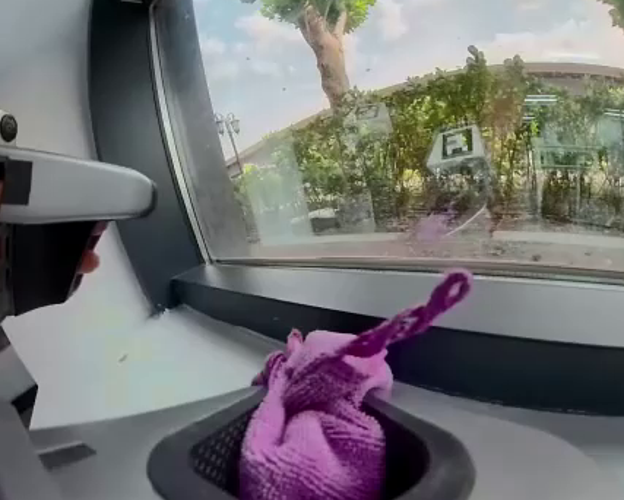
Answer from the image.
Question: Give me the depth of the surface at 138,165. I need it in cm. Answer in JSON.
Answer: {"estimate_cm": 30.2}

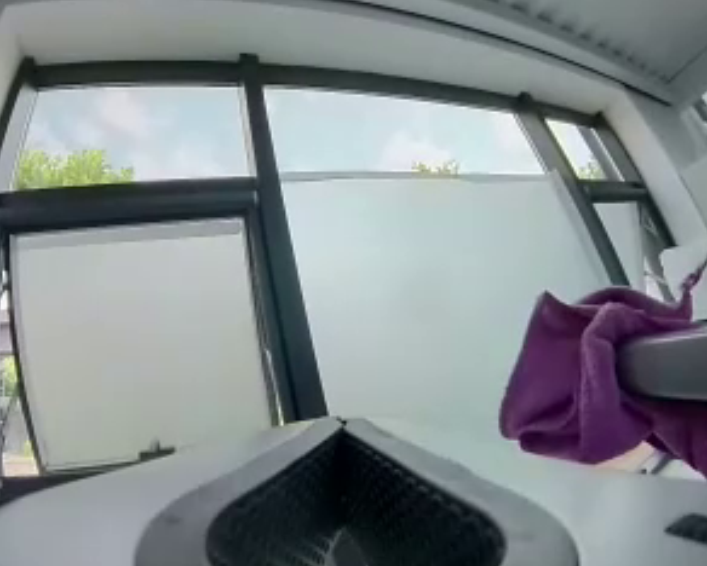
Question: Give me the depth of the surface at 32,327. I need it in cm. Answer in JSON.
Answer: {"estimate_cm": 91.6}

